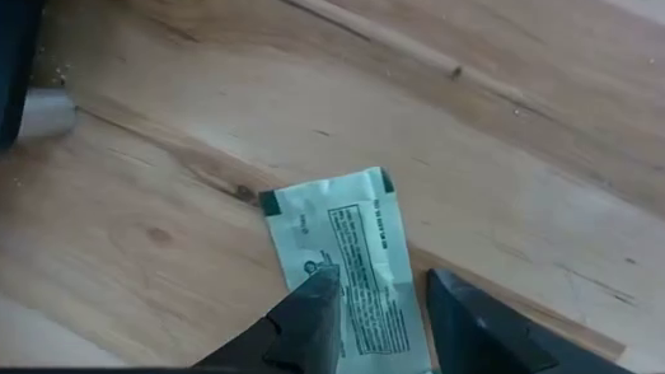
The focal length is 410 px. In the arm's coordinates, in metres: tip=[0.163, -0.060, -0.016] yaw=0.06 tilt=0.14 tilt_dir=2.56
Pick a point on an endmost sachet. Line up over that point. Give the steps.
Endmost sachet: at (343, 243)
Going straight down, the gripper lands at: (390, 287)
Offset right in the picture ≈ -0.012 m
Offset up in the picture ≈ 0.014 m
Picture right, in the arm's axes = (cos(yaw), sin(yaw)) = (cos(0.06), sin(0.06)) = (0.998, 0.060)
Picture up, in the arm's axes = (-sin(yaw), cos(yaw)) = (-0.060, 0.998)
Move = offset right × picture right + offset up × picture up = -0.012 × (0.998, 0.060) + 0.014 × (-0.060, 0.998) = (-0.013, 0.013) m
New position = tip + move = (0.163, -0.060) + (-0.013, 0.013) = (0.150, -0.047) m
Length of the move = √((-0.013)² + 0.013²) = 0.018 m
Lined up before moving (within 0.02 m)? 0.018 < 0.02, so yes
